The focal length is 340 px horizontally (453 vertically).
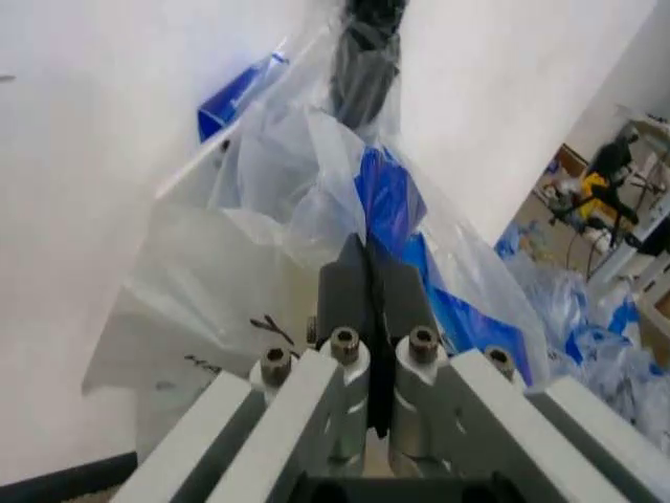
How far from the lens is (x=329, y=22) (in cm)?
28.6

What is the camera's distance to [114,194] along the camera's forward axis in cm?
28.3

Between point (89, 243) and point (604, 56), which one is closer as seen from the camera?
point (89, 243)

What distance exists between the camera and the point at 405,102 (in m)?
0.385

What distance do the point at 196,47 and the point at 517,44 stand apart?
1.254ft

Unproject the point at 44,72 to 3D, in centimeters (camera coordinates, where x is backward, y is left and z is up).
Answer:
(-22.2, 19.2, 8.9)

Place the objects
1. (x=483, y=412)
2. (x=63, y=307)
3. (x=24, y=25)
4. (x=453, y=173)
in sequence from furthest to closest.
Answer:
(x=453, y=173)
(x=63, y=307)
(x=24, y=25)
(x=483, y=412)

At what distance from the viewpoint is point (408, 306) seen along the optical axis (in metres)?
0.102

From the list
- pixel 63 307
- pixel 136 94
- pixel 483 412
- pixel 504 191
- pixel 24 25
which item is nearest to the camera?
pixel 483 412

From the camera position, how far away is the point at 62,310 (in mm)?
314

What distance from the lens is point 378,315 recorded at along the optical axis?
0.331ft

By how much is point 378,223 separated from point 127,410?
431 millimetres

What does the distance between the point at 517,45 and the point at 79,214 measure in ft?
1.623

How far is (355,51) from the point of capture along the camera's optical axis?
28.5cm

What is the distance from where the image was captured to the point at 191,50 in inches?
10.08

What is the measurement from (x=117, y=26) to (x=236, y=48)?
0.081m

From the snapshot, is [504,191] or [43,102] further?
[504,191]

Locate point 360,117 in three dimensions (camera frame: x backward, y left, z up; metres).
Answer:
(-0.325, -0.025, 0.096)

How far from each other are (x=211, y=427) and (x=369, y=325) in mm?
48

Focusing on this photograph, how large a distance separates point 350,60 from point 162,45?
145 mm

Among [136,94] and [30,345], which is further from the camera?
[30,345]

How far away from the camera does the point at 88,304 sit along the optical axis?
0.324 m

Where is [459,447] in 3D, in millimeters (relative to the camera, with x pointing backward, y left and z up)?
(-76, -28, -33)
